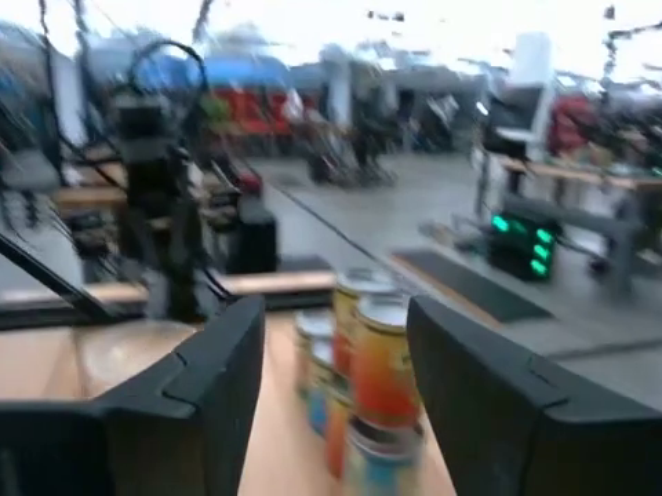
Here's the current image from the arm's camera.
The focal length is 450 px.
From the lens, the cans located at <364, 361> is about 37 cm away.
From the lens, point <504, 40> is about 522 cm away.
From the lens, point <622, 97> is about 385 cm away.
From the lens, point <599, 356> is about 259 cm away.
